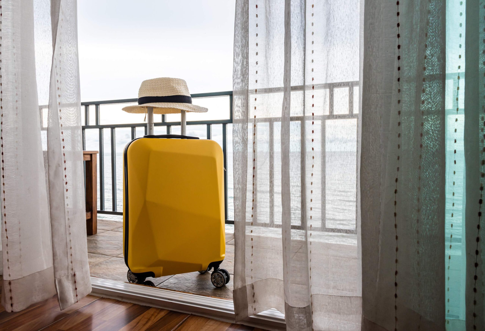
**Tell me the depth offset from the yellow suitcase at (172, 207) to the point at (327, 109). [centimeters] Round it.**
-40 centimeters.

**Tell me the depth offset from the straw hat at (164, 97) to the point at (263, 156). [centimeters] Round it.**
-58 centimeters.

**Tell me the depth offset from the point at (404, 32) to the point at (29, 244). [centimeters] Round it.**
29 centimeters.

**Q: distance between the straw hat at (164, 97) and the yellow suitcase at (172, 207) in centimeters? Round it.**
48 centimeters.

